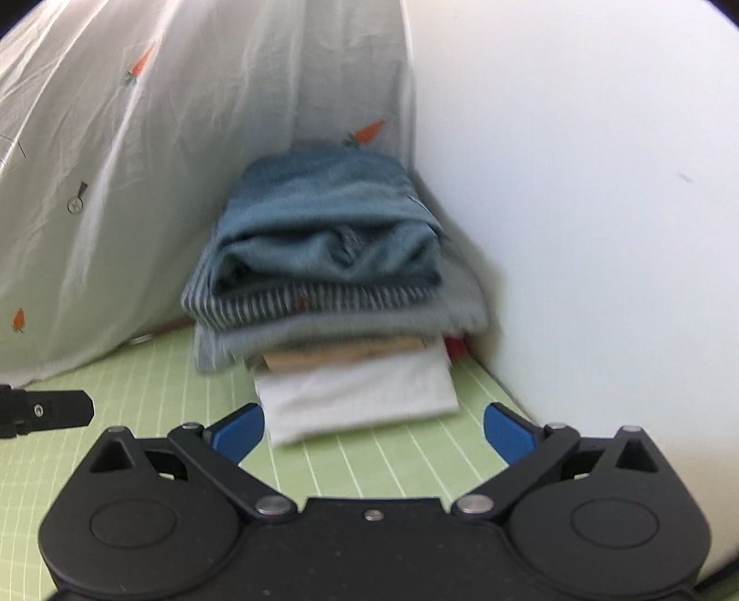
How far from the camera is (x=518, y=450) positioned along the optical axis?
9.3 cm

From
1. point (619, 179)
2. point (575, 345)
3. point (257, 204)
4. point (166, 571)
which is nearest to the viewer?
point (166, 571)

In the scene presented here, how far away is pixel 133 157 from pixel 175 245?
0.454 feet

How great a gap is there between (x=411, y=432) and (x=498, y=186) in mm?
267

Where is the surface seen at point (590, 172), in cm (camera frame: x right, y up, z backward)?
(16.5, 11.3, -21.1)

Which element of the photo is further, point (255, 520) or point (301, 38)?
point (301, 38)

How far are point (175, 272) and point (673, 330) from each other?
558 mm

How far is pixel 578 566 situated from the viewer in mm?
36

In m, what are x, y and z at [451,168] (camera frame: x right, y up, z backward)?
(0.088, 0.176, -0.371)

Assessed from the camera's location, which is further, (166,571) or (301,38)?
(301,38)

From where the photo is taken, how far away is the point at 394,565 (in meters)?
0.04

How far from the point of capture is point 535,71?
21.9cm

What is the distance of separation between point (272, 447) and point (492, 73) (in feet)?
1.47

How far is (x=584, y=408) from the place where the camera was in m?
0.26

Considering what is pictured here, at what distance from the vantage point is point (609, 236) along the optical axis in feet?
0.69

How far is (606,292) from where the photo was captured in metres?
0.23

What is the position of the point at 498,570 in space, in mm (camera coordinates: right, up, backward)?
(18, -38, -39)

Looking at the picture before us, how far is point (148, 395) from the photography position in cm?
41.8

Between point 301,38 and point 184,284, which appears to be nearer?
point 301,38

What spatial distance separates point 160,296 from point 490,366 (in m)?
0.46

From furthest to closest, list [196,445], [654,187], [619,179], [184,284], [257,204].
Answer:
1. [184,284]
2. [257,204]
3. [619,179]
4. [654,187]
5. [196,445]

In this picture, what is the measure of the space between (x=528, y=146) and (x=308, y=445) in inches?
14.30

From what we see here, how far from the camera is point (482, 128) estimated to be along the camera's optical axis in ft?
0.99
